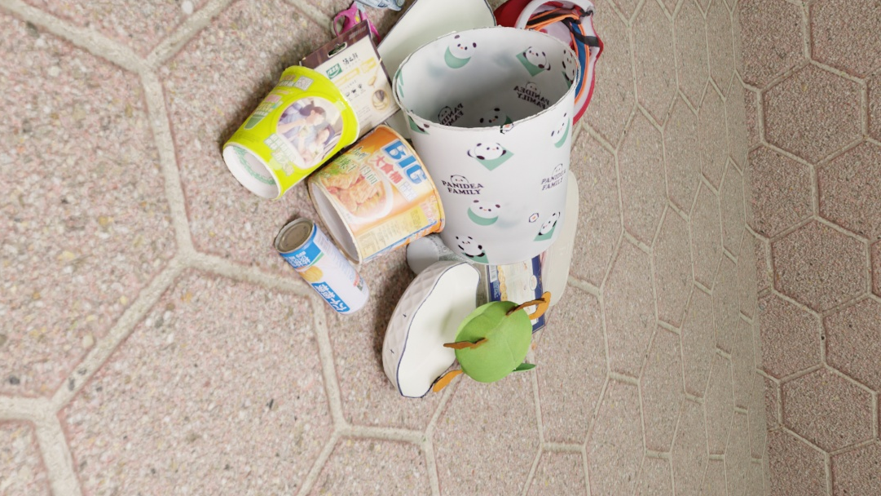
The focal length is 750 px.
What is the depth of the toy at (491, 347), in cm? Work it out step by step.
Opposite edges: (432, 390), (549, 292)
Real size ≈ 22.2 cm
Size in the image = √((549 − 432)² + (390 − 292)²) = 153 px
Distance = focal length × real size ÷ size in the image = 750 × 22.2 ÷ 153 = 108.8 cm
